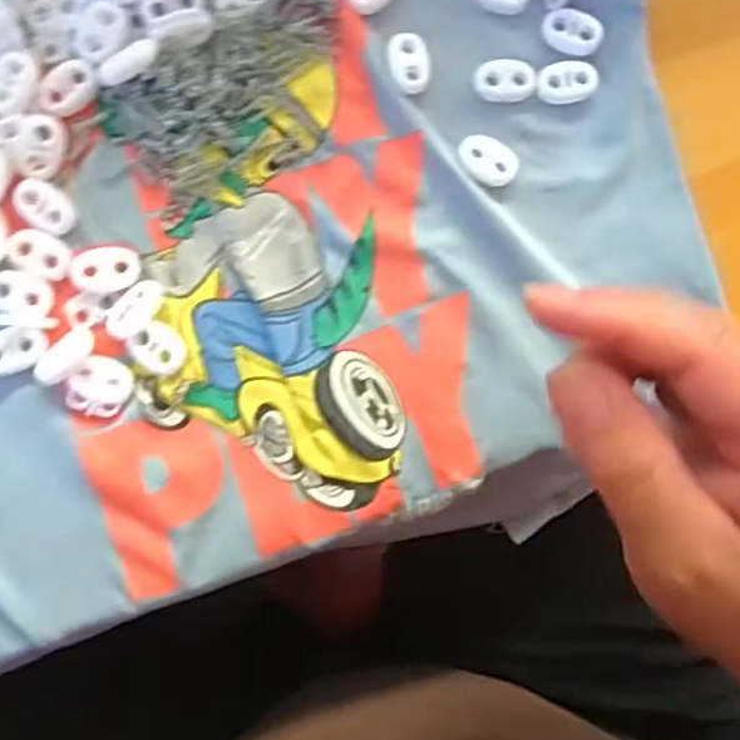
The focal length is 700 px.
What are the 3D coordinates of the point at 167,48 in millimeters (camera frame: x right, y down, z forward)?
(-71, -114, 239)

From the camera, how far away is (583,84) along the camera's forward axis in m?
0.251

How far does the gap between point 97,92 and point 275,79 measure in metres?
0.063

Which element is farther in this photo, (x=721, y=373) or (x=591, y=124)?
(x=591, y=124)

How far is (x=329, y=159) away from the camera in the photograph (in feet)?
0.829

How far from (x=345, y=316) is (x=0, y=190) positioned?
12.6 centimetres

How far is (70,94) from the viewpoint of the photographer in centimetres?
24.1

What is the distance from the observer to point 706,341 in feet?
0.527

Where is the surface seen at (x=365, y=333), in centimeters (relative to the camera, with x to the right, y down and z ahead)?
(-0.1, -1.5, 25.6)

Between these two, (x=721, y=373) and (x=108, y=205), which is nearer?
(x=721, y=373)

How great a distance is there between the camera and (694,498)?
172 millimetres

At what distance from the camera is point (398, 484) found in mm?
257

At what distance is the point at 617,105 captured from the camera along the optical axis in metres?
0.254

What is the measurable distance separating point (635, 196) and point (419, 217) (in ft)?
0.268

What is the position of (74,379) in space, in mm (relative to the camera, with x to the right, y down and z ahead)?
(-102, 2, 247)

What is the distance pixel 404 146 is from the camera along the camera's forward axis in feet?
0.824

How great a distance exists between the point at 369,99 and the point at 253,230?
0.210 feet

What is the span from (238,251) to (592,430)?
0.139 m

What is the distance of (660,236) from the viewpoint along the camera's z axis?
0.841ft

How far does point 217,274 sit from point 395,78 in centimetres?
9.6
